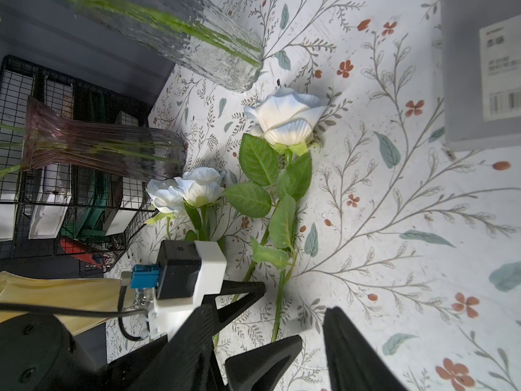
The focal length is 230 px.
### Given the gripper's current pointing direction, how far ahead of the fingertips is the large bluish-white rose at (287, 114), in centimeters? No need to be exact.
16 cm.

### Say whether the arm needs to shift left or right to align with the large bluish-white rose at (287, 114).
Right.

